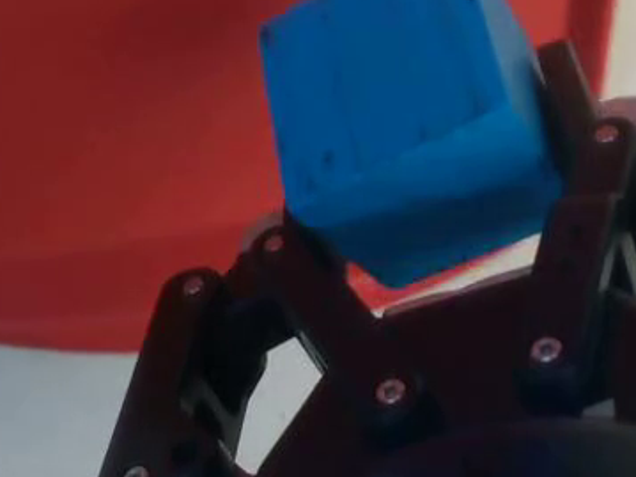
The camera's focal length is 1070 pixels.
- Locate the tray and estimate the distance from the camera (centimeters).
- (73, 62), 34 cm
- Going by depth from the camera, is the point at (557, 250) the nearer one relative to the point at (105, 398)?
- yep
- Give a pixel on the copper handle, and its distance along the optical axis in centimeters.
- copper handle not found
